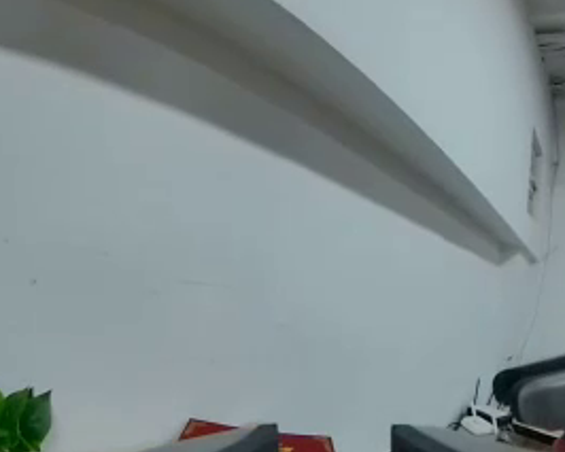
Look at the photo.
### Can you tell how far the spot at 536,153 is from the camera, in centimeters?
Maybe 183.7 centimeters.

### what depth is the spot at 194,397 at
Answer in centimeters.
Estimated at 56.0 centimeters.

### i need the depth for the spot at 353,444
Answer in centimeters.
The camera is 89.0 centimeters from the spot at 353,444.

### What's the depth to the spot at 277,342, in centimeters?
Roughly 68.6 centimeters from the viewpoint.

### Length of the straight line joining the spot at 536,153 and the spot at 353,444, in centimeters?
Roughly 222.8 centimeters in a straight line.

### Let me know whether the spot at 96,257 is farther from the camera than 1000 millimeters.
No

